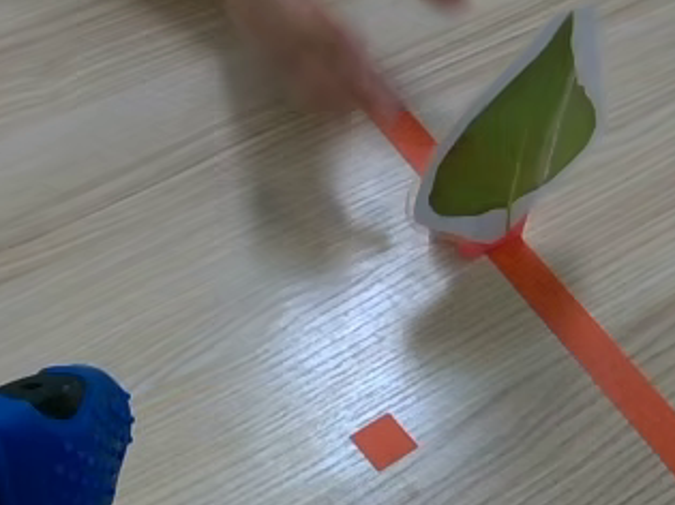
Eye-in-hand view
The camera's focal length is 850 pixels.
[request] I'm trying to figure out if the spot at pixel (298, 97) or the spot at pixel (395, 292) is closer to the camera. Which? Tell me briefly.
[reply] That would be the spot at pixel (395, 292).
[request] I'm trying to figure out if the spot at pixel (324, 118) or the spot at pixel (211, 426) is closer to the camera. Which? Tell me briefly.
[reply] That would be the spot at pixel (211, 426).
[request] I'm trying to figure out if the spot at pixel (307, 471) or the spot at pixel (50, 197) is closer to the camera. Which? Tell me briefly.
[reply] That would be the spot at pixel (307, 471).
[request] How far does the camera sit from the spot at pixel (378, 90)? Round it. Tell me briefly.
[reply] The camera is 0.44 m from the spot at pixel (378, 90).
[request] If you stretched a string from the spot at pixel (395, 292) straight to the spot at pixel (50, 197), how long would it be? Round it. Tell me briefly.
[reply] They're about 0.17 m apart.
